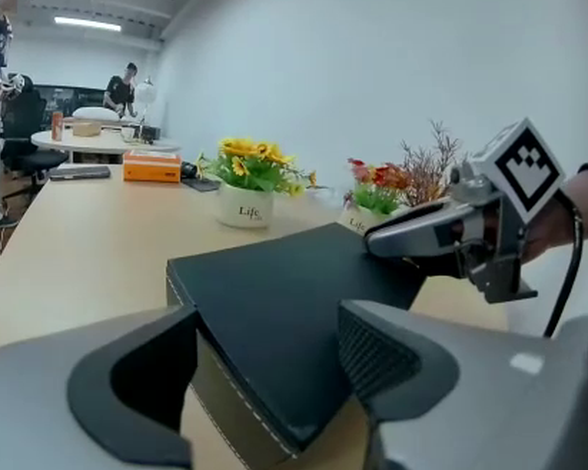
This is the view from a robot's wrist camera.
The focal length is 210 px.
Is the box at x=285, y=299 farther from the camera than point x=80, y=100, or is it the other way around? Answer in a sentence.

Comparing how far the box at x=285, y=299 and point x=80, y=100 are from the camera, the farther is point x=80, y=100.

Camera-to-point x=364, y=166 range? A rough figure will do. Tell me briefly.

The image puts point x=364, y=166 at a depth of 50 cm.

Give me the depth of point x=341, y=222. A rough figure will do. Answer in a sentence.

Relative to the camera, point x=341, y=222 sits at a depth of 53 cm.

